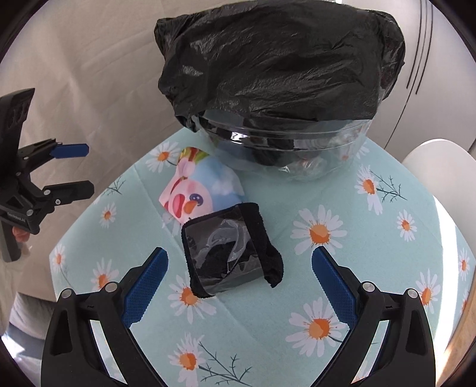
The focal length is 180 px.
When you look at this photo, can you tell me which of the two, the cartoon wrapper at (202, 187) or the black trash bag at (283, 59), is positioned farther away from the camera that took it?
the cartoon wrapper
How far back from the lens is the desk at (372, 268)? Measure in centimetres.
14.3 centimetres
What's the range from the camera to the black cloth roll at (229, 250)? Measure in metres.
0.129 metres
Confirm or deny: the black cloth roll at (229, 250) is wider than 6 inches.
no
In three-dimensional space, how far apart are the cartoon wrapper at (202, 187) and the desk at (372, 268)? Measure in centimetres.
19.9 centimetres
